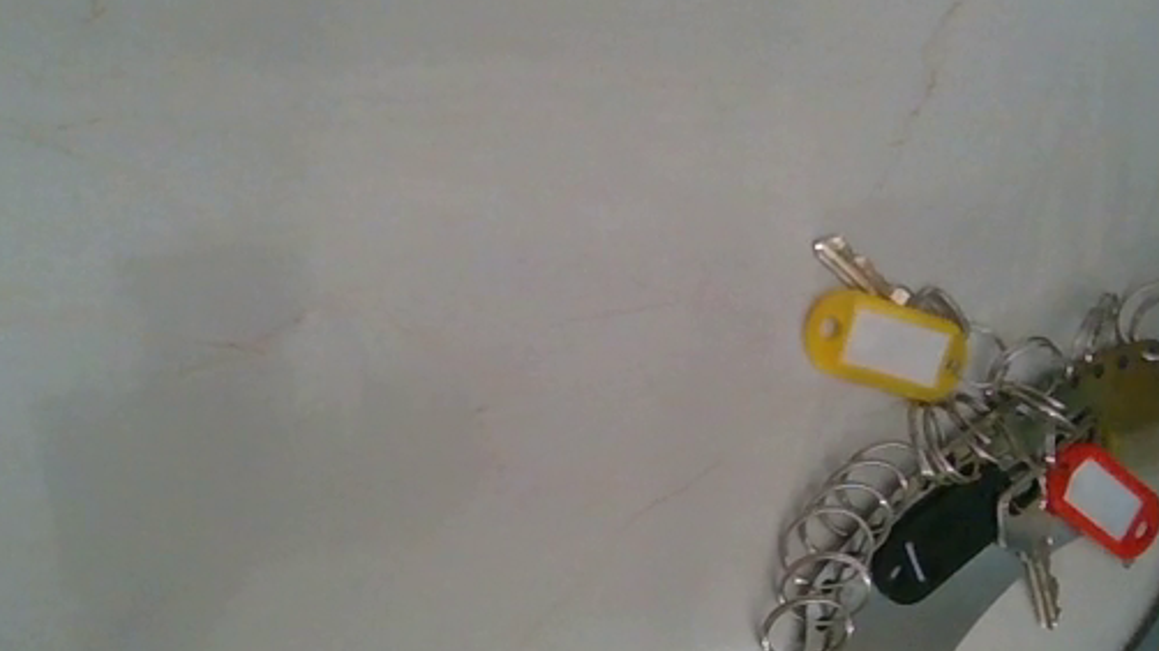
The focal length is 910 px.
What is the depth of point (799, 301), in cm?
22.3
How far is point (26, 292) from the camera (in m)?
0.163
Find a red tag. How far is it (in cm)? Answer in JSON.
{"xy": [1095, 492], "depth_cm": 25.9}
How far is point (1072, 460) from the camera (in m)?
0.256
